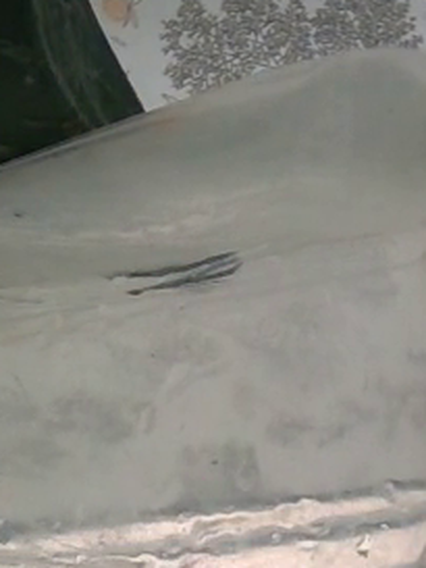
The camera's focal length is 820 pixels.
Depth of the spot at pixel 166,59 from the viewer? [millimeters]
382
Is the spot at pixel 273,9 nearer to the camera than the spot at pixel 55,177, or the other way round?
spot at pixel 55,177
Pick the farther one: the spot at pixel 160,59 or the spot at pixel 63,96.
spot at pixel 160,59
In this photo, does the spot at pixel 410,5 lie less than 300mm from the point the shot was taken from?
nope
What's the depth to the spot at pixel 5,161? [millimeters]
90
